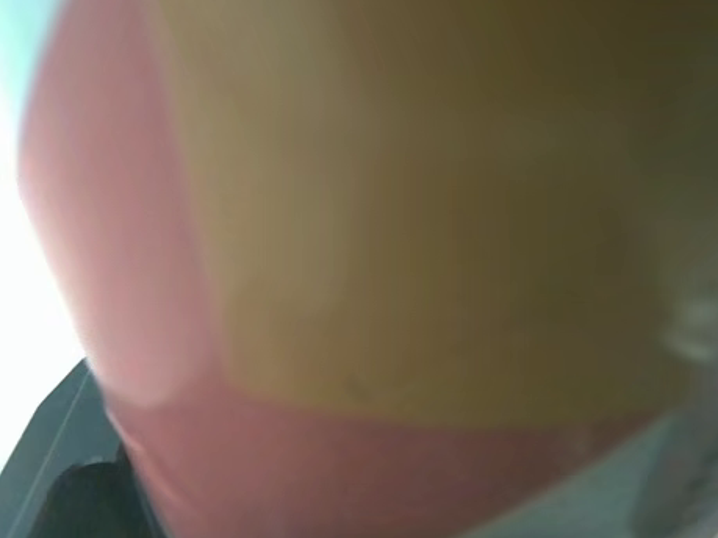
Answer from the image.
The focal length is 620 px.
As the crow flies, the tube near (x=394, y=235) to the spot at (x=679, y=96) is 23 mm.
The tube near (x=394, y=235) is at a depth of 47 mm.
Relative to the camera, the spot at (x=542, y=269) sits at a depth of 47 mm.
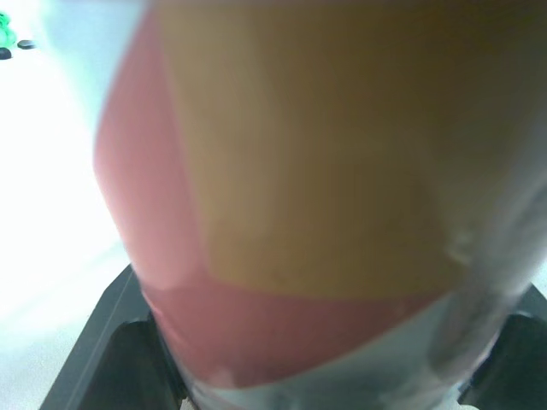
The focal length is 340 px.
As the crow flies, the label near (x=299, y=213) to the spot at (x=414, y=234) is 18 mm.
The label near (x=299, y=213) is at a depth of 49 mm.
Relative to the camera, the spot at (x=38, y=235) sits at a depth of 152 mm.
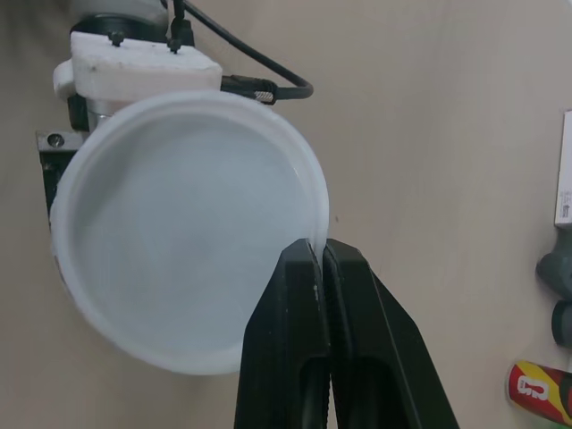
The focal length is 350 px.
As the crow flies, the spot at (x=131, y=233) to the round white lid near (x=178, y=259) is 15 mm.
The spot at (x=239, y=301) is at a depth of 105 mm.
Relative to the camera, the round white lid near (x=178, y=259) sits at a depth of 104 mm.
